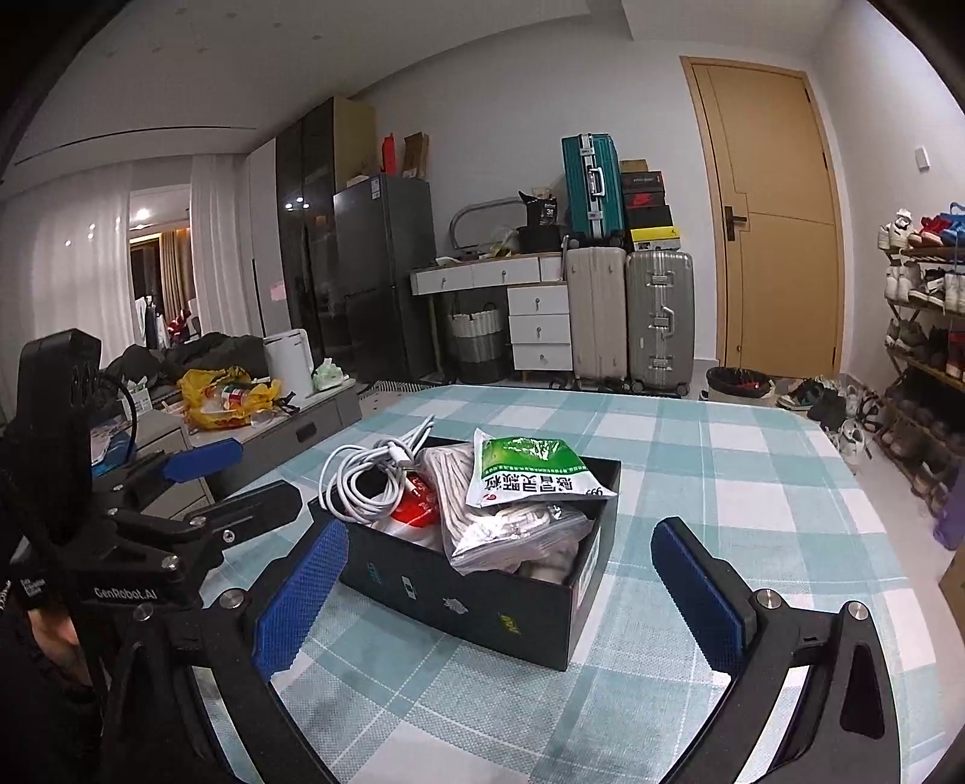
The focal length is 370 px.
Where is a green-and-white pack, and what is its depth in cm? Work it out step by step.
Pixel: (511, 469)
Opposite edges: (472, 467), (599, 483)
Size in pixels = √((599 - 472)² + (483 - 467)²) = 128 px
Physical size ≈ 7.3 cm
Depth = focal length · physical size / size in pixels = 370 · 7.3 / 128 = 21.1 cm
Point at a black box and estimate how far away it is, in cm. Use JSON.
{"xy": [641, 216], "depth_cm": 160.4}
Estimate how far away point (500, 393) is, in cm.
62.8
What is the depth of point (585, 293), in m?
1.78
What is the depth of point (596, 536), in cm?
17.9
